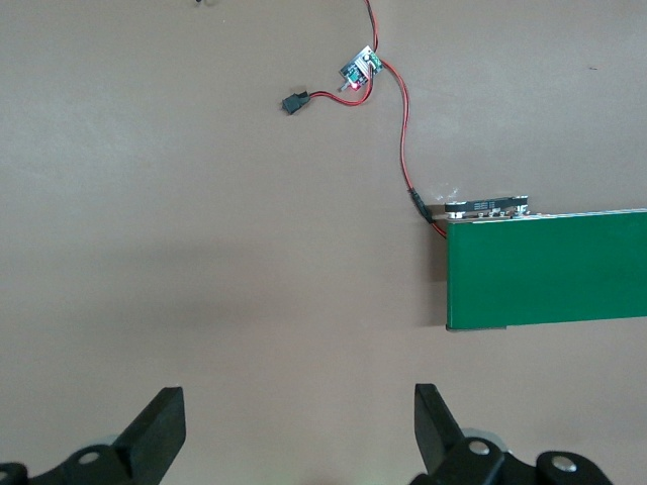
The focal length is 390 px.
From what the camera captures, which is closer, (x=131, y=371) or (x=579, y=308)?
(x=579, y=308)

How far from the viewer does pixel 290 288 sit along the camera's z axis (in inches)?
23.62

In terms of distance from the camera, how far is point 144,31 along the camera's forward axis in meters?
0.526

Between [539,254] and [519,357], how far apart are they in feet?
0.659

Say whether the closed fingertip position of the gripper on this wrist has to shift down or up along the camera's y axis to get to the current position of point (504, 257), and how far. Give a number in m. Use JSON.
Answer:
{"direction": "up", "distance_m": 0.048}

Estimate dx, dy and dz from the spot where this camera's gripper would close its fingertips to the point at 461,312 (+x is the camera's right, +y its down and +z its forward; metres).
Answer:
(0.195, 0.028, 0.373)

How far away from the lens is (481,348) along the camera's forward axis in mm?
624

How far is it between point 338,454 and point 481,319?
33.9 cm

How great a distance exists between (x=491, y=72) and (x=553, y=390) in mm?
511

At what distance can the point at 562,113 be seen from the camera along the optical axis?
1.816 feet

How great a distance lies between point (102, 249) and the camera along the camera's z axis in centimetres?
58.4

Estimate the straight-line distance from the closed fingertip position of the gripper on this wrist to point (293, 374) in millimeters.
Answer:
487

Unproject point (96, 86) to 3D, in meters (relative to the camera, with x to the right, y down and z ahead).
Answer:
(-0.320, -0.223, 0.539)

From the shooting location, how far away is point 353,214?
1.899 feet

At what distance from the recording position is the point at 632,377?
63.7 centimetres

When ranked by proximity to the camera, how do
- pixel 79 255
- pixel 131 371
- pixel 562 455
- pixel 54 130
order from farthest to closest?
pixel 131 371, pixel 79 255, pixel 54 130, pixel 562 455

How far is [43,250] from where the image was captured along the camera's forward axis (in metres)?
0.583

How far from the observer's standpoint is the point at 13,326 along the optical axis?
23.87 inches

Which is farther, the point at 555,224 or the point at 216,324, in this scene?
the point at 216,324

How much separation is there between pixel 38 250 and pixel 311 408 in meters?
0.488

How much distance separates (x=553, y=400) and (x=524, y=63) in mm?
531

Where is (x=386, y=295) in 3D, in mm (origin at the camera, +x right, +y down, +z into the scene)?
(92, 75, 604)

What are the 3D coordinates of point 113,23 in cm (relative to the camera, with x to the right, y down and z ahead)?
(-28.7, -30.1, 52.3)

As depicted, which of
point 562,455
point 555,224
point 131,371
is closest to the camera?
point 562,455

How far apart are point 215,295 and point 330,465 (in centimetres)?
35.1

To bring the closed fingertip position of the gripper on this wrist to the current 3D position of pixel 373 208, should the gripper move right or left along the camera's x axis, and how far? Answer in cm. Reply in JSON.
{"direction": "right", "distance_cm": 7.9}

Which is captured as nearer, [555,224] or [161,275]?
[555,224]
